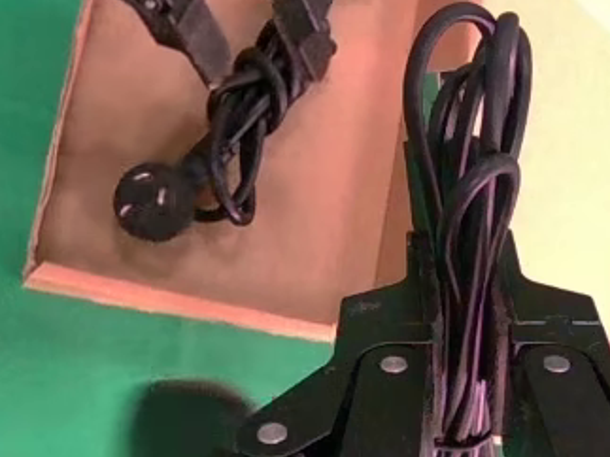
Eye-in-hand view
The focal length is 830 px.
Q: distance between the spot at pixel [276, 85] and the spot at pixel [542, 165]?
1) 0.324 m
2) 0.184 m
2) 0.184 m
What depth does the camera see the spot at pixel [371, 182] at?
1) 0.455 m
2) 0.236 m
1) 0.455 m
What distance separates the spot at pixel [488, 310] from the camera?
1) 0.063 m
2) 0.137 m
2) 0.137 m
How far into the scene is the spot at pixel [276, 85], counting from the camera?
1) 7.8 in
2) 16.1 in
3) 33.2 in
2) 16.1 in
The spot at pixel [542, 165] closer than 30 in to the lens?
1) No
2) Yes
2) Yes
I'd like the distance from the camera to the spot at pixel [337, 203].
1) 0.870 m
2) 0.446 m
2) 0.446 m
